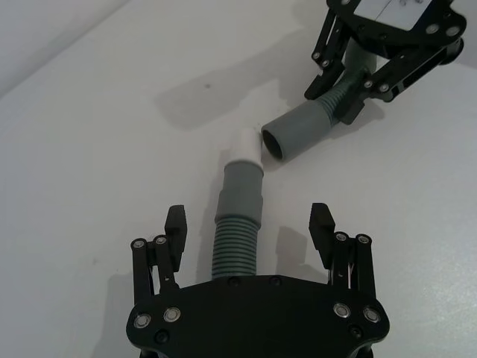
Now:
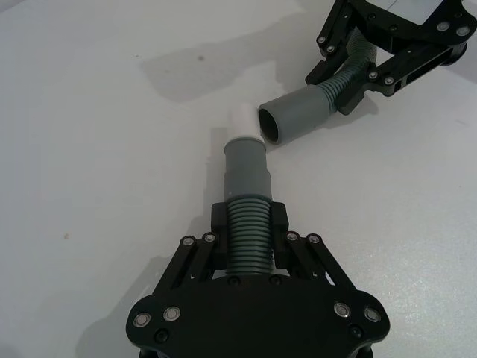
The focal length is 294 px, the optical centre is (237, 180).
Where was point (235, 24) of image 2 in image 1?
[238, 50]
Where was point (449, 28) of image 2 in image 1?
[438, 30]
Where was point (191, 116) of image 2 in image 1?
[202, 141]
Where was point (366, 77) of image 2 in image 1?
[362, 86]
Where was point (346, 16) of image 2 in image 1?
[337, 30]
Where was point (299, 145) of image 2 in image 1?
[304, 158]
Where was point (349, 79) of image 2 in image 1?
[345, 90]
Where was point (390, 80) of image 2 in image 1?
[386, 87]
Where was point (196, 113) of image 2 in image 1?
[206, 138]
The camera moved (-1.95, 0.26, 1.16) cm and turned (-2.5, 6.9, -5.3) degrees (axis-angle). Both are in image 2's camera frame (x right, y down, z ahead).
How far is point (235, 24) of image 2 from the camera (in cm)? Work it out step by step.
Match in image 1: (238, 50)
Lens distortion: small
With the camera's turn undone = (238, 50) rotated by (2.5, -6.9, 5.3) degrees = (215, 33)
Parallax in x = 215 - 235 = -20 px
Pixels from centre = 215 - 237 = -22 px
Depth = (focal length * move right - pixels from centre * move ahead) / parallax = (294 * (-1.95) - (-22) * 1.16) / (-20) = (-573.3 - (-25.52)) / (-20) = -547.78 / (-20) = 27.4 cm
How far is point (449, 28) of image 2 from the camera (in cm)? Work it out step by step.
Match in image 1: (438, 30)
Lens distortion: small
With the camera's turn undone = (438, 30) rotated by (2.5, -6.9, 5.3) degrees = (406, 42)
Parallax in x = 406 - 449 = -43 px
Pixels from centre = 406 - 237 = 169 px
Depth = (focal length * move right - pixels from centre * move ahead) / parallax = (294 * (-1.95) - 169 * 1.16) / (-43) = (-573.3 - 196.04) / (-43) = -769.34 / (-43) = 17.9 cm
